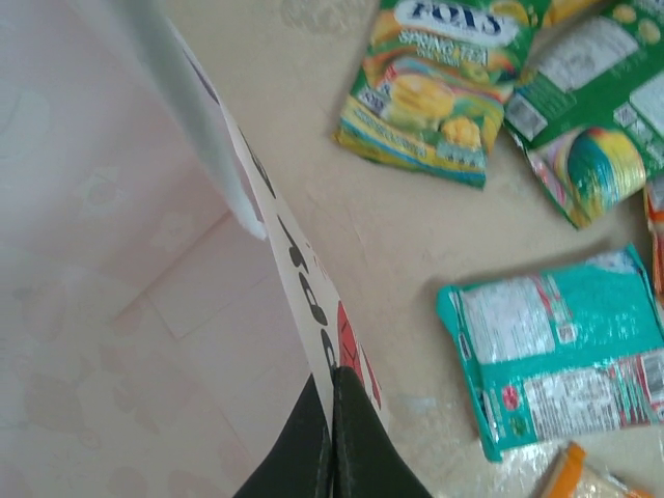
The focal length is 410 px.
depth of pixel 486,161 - 12.2 inches
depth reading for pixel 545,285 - 12.0 inches
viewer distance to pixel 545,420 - 11.7 inches
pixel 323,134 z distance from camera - 14.2 inches
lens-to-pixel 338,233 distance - 14.0 inches
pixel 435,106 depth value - 12.3 inches
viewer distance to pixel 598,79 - 11.8 inches
